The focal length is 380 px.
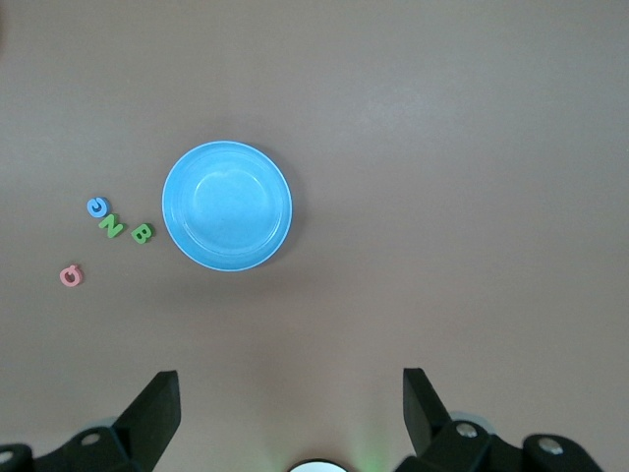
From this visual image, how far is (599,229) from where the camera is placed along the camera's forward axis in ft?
1.917

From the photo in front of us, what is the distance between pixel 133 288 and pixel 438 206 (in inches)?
20.32

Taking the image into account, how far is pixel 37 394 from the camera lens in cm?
68.4

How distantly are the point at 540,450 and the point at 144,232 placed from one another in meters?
0.619

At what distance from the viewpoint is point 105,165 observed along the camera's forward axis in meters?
0.594

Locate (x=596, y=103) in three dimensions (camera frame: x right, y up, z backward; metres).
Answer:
(0.406, 0.195, -0.548)

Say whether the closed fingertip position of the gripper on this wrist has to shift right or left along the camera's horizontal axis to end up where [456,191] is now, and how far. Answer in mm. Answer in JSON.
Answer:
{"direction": "right", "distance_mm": 225}

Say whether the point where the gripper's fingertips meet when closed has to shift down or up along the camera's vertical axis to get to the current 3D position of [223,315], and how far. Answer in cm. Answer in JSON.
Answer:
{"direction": "down", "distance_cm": 7.0}

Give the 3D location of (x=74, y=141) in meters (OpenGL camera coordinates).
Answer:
(-0.378, 0.150, -0.588)

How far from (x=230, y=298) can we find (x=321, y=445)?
1.045ft

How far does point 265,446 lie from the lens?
687 millimetres

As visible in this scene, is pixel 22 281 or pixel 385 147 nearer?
pixel 385 147

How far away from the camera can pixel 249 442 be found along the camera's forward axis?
687 millimetres

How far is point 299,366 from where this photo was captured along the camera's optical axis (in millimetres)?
651

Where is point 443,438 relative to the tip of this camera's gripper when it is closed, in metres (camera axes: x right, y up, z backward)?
(0.046, 0.005, 0.061)

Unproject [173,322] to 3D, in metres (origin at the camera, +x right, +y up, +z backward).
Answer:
(-0.243, -0.143, -0.644)

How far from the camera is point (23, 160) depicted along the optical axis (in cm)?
59.7

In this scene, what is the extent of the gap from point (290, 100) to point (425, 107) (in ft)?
0.653

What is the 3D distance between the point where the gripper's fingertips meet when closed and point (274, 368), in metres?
0.521

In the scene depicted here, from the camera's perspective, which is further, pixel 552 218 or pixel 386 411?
pixel 386 411

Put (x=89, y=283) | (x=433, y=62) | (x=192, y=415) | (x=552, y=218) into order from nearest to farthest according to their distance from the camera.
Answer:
(x=433, y=62) → (x=552, y=218) → (x=89, y=283) → (x=192, y=415)

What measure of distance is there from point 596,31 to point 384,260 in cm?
43.8

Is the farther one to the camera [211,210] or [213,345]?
[213,345]

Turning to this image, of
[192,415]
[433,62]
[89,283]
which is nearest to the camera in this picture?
[433,62]

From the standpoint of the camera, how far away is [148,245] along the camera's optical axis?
0.618m

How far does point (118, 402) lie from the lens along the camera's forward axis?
26.79 inches

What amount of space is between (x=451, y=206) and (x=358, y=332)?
10.02 inches
